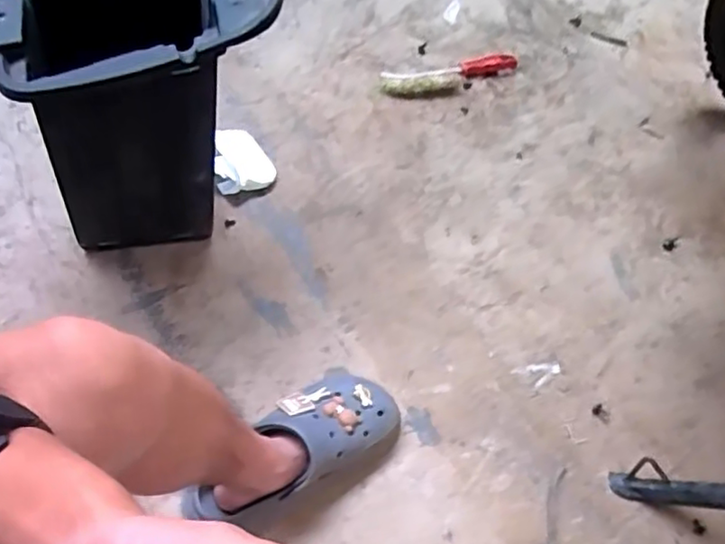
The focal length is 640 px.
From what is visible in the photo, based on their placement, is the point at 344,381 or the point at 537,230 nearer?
the point at 344,381

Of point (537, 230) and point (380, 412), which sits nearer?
point (380, 412)

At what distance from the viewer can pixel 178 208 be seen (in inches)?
31.69

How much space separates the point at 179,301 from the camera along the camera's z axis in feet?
2.735

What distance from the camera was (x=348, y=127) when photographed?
3.443ft

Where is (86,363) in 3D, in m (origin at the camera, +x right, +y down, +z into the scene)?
(-0.145, 0.047, 0.313)

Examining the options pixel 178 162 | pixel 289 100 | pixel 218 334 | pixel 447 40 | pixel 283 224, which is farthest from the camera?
pixel 447 40

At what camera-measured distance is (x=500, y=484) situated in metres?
0.770

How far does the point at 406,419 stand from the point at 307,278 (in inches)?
9.28

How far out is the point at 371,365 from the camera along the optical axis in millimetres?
838

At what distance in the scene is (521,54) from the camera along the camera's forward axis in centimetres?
120.6

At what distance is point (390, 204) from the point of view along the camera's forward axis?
3.231 ft

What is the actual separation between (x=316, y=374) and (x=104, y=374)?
0.499 metres

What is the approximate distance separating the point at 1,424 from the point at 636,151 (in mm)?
1064

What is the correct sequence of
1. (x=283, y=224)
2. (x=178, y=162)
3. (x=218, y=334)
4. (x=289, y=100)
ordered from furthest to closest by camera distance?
(x=289, y=100) → (x=283, y=224) → (x=218, y=334) → (x=178, y=162)

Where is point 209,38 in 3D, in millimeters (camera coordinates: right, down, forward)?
(-144, -210, 607)

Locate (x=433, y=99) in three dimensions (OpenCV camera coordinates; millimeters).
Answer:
(99, -264, 1113)

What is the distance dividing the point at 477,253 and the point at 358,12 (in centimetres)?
50.1

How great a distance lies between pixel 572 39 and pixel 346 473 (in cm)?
88.3

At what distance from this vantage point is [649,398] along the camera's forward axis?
87.3 cm

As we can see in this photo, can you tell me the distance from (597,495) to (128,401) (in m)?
0.633

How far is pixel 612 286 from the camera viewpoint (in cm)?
96.4
